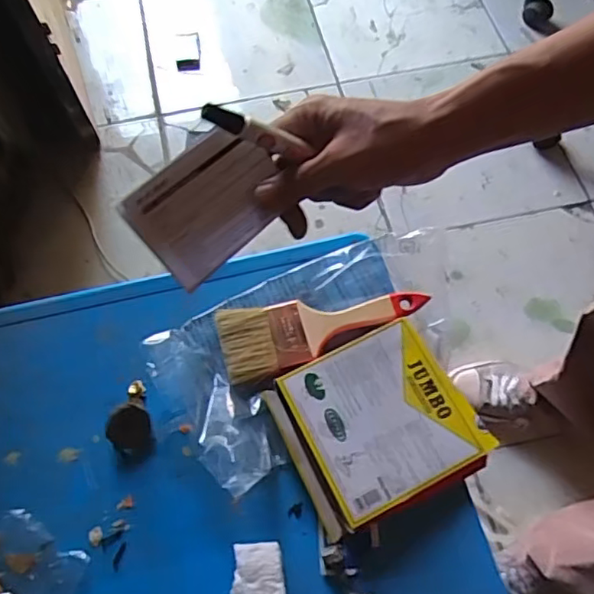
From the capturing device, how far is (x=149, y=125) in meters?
1.18

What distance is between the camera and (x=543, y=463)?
1006 millimetres

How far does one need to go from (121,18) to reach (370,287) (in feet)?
3.50

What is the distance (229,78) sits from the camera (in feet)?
4.17

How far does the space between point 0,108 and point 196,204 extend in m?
0.83

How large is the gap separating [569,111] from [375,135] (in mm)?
117

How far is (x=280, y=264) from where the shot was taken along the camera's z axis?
1.964 feet

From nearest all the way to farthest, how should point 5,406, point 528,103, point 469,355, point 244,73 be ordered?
point 528,103, point 5,406, point 469,355, point 244,73

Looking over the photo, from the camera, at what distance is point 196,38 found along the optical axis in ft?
4.14

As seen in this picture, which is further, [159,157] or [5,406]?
[159,157]

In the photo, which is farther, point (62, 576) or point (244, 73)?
point (244, 73)

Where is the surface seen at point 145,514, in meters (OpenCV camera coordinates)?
(-0.134, 0.190, 0.514)

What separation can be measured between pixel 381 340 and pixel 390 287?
0.07 metres

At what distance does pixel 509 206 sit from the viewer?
115.2cm

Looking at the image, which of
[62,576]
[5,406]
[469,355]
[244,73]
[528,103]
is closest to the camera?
[528,103]

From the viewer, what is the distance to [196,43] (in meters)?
1.26

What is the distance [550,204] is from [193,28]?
2.815ft

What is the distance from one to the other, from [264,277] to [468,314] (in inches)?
23.75

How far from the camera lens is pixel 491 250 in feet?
3.71

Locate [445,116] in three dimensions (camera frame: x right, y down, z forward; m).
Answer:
(0.092, -0.113, 0.363)

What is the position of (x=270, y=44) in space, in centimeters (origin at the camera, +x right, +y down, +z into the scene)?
(-6.2, -58.4, 129.8)

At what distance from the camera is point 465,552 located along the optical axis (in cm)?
52.1
